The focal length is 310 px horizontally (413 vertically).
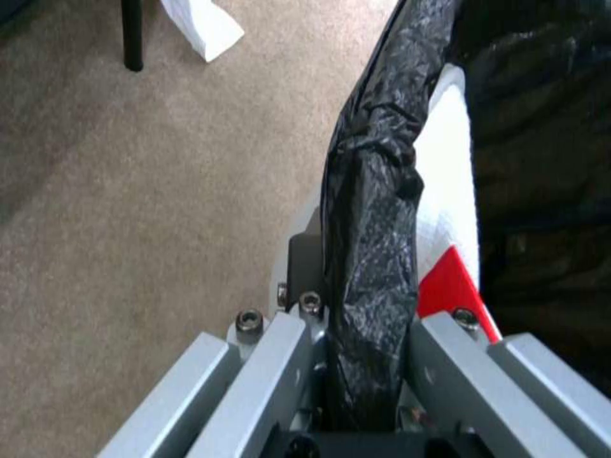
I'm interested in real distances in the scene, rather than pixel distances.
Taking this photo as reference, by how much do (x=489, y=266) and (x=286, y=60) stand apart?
0.50m

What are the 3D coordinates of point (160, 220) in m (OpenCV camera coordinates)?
(-0.192, -0.007, 0.415)

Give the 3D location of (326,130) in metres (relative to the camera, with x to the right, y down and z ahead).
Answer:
(0.042, -0.141, 0.602)

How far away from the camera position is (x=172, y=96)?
1.572ft

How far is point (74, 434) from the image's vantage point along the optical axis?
0.32 meters

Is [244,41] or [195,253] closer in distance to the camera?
[195,253]

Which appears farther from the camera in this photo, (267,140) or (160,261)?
(267,140)

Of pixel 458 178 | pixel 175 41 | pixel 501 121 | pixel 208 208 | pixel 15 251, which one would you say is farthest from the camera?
pixel 175 41

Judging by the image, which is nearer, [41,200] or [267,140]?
[41,200]

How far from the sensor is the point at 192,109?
0.49 m

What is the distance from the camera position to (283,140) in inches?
21.61

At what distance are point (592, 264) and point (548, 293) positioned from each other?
26 mm

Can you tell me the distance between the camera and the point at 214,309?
413 mm

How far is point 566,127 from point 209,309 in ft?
1.25

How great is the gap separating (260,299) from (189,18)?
1.087 ft

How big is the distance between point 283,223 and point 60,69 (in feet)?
1.13

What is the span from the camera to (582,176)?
0.572ft

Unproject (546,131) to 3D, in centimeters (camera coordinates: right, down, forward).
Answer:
(14.0, -4.1, 17.9)

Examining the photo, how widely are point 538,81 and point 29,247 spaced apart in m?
0.48

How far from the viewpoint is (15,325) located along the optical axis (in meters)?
0.32

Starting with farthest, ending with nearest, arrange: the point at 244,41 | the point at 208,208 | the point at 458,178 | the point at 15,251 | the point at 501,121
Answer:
the point at 244,41 → the point at 208,208 → the point at 15,251 → the point at 501,121 → the point at 458,178

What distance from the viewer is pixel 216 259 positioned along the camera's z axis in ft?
1.42

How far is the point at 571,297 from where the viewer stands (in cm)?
19.3
